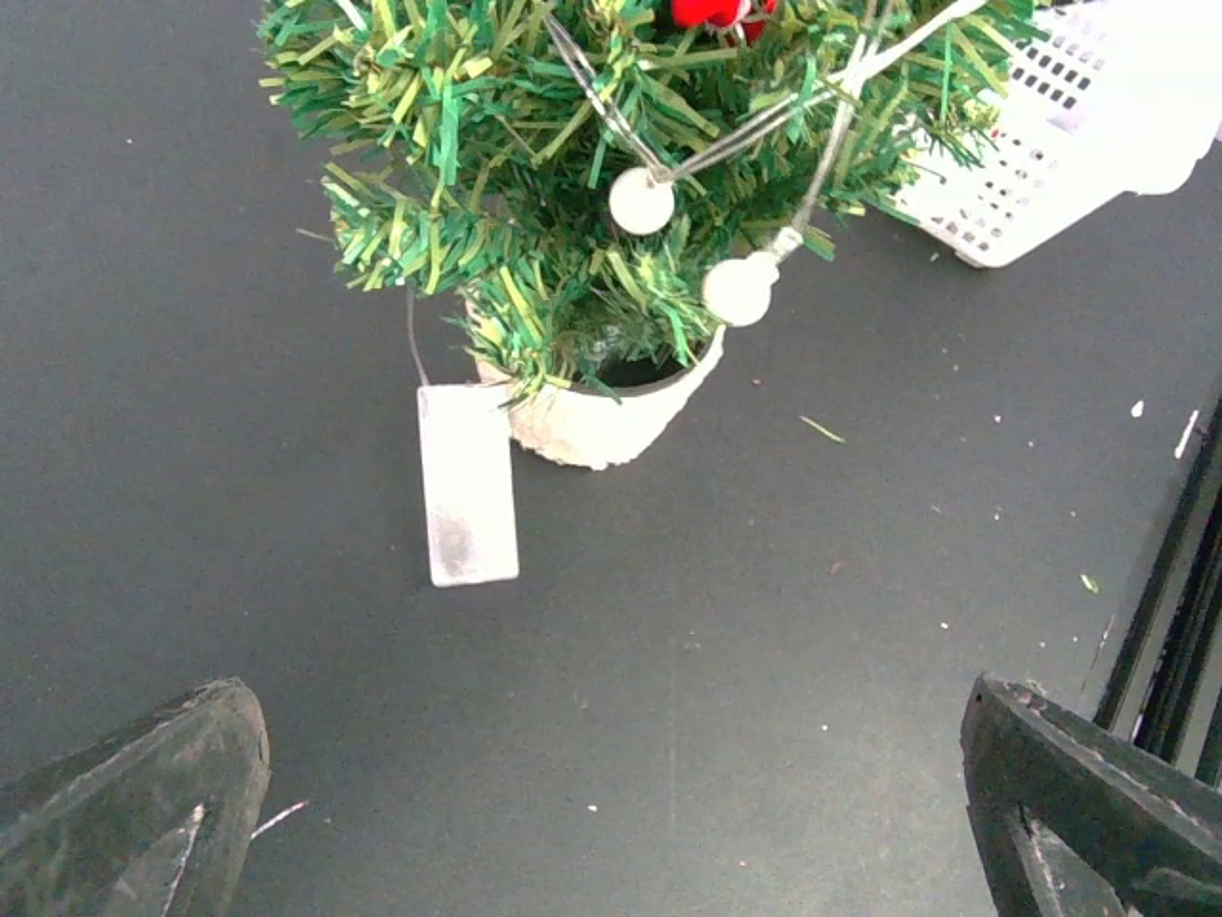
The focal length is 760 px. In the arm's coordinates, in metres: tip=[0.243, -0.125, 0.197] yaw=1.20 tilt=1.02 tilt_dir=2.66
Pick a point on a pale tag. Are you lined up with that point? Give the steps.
Pale tag: pixel (464, 419)
Going straight down, the gripper lands at: (521, 855)
Gap right in the picture ~ -0.035 m
Gap up in the picture ~ 0.146 m
Picture right, in the arm's axes = (cos(yaw), sin(yaw)) = (cos(1.20), sin(1.20)) = (0.362, 0.932)
Picture up, in the arm's axes = (-sin(yaw), cos(yaw)) = (-0.932, 0.362)
Move = gap right * picture right + gap up * picture up = -0.035 * (0.362, 0.932) + 0.146 * (-0.932, 0.362) = (-0.149, 0.020) m
New position = tip + move = (0.243, -0.125) + (-0.149, 0.020) = (0.094, -0.105) m
Length of the move = sqrt((-0.149)**2 + 0.020**2) = 0.150 m
Lined up (within 0.02 m)? 0.150 >= 0.02, so no
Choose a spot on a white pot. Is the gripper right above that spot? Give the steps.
White pot: pixel (575, 425)
Going straight down, the gripper lands at: (521, 855)
Gap right in the picture ~ 0.006 m
Gap up in the picture ~ 0.144 m
Picture right, in the arm's axes = (cos(yaw), sin(yaw)) = (cos(1.20), sin(1.20)) = (0.362, 0.932)
Picture up, in the arm's axes = (-sin(yaw), cos(yaw)) = (-0.932, 0.362)
Move = gap right * picture right + gap up * picture up = 0.006 * (0.362, 0.932) + 0.144 * (-0.932, 0.362) = (-0.132, 0.058) m
New position = tip + move = (0.243, -0.125) + (-0.132, 0.058) = (0.111, -0.067) m
Length of the move = sqrt((-0.132)**2 + 0.058**2) = 0.144 m
Lined up (within 0.02 m)? 0.144 >= 0.02, so no
